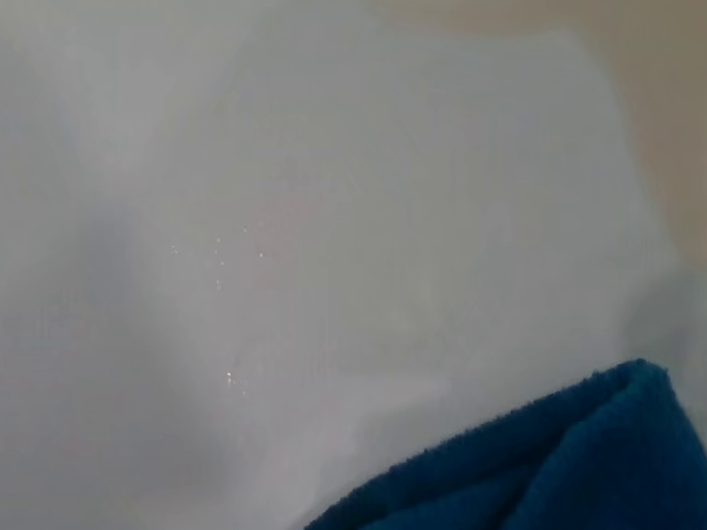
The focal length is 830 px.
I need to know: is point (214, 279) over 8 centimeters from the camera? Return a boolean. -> True
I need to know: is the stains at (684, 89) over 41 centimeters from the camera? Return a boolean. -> False
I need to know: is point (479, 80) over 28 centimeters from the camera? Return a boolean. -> False
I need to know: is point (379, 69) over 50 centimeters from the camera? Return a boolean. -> False
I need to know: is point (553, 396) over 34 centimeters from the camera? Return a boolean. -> False
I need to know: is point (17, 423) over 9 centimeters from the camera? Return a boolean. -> True
